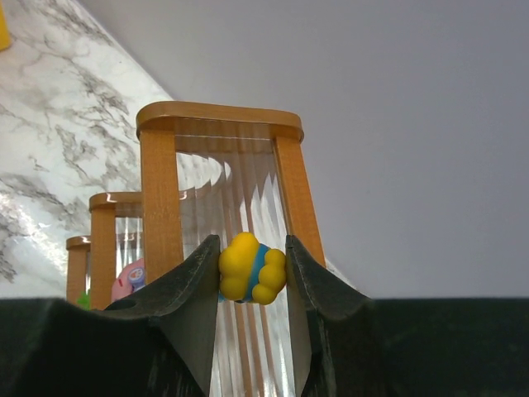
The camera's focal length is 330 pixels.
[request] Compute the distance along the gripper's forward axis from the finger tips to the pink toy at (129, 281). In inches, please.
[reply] 1.5 inches
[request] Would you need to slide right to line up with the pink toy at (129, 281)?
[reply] no
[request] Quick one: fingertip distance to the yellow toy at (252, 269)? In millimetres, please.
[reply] 17 millimetres
